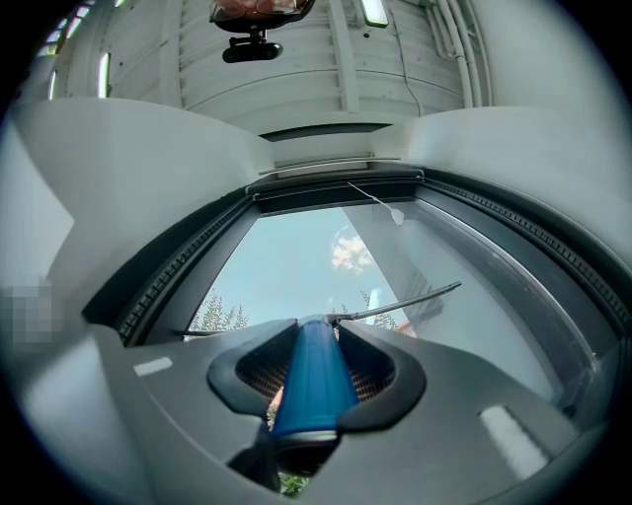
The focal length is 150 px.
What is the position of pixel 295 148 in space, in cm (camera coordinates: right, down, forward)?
(-18.4, -76.5, 102.3)

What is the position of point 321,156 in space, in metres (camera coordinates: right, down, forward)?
(0.015, -0.717, 1.068)

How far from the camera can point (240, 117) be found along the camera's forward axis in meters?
1.043

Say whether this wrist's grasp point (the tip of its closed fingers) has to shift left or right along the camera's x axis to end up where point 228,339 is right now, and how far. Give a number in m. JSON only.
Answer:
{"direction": "left", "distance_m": 0.042}

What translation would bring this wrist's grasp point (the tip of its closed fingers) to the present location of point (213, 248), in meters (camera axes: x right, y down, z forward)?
(-0.209, -0.052, 0.162)

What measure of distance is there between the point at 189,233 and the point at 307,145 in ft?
3.624

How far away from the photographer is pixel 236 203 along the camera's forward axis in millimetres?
411

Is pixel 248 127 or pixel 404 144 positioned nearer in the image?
pixel 404 144

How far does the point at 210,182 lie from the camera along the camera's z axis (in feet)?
1.074

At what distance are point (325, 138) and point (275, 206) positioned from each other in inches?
33.92

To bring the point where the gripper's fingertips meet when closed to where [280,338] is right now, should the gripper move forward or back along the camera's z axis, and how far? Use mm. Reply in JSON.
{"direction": "back", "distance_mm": 23}

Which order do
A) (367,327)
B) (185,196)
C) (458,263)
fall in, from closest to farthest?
(367,327), (185,196), (458,263)

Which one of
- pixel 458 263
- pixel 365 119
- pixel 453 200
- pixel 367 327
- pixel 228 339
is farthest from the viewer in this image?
pixel 365 119

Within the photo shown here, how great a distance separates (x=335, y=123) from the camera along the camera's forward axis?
1.028 meters

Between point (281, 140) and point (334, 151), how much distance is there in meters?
0.416

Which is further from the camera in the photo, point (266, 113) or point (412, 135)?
point (266, 113)

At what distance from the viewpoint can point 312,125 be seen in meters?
1.035

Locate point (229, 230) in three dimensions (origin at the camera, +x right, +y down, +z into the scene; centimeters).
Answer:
(-22.3, -4.2, 33.6)

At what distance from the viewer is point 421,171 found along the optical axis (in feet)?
1.654

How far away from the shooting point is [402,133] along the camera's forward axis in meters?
0.615

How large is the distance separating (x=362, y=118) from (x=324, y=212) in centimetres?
108.7

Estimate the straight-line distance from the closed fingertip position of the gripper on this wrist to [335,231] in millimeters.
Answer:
391

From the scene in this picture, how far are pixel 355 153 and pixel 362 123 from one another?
12.66 inches

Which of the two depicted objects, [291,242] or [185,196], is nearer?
[185,196]

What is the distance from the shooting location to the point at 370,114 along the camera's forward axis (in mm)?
976

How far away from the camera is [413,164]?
0.606 metres

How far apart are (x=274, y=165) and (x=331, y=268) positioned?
3.237 ft
